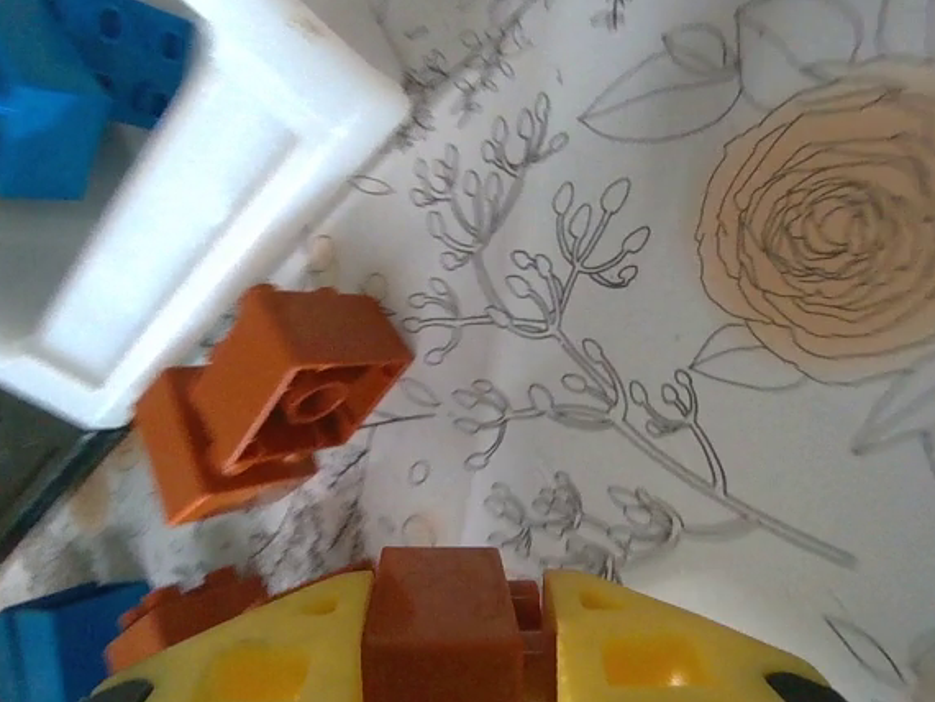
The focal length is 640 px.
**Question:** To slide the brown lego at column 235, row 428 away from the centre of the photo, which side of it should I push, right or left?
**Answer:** Right

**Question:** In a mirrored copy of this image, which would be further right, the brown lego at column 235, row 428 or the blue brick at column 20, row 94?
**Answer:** The blue brick

